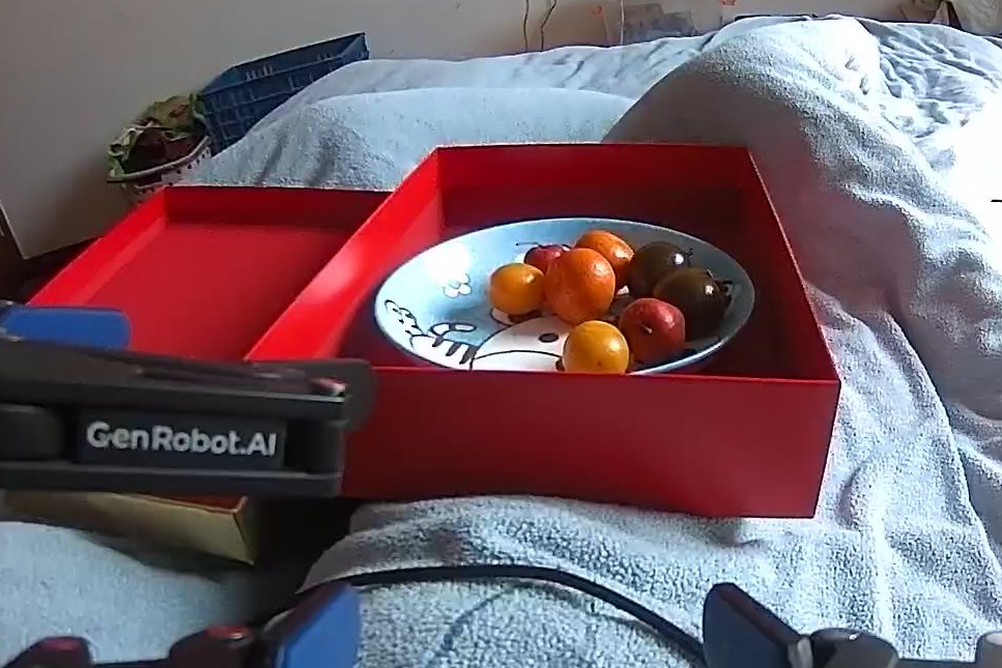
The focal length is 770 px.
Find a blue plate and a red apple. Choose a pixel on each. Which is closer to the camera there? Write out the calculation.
Blue plate: at (435, 312), depth: about 44.1 cm
Red apple: at (654, 330), depth: about 36.7 cm
Comparison: 36.7 < 44.1
Answer: red apple
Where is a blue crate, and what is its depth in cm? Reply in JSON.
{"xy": [239, 96], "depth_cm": 185.9}
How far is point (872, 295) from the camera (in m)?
0.48
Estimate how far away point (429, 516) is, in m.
0.28
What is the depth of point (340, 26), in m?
2.02
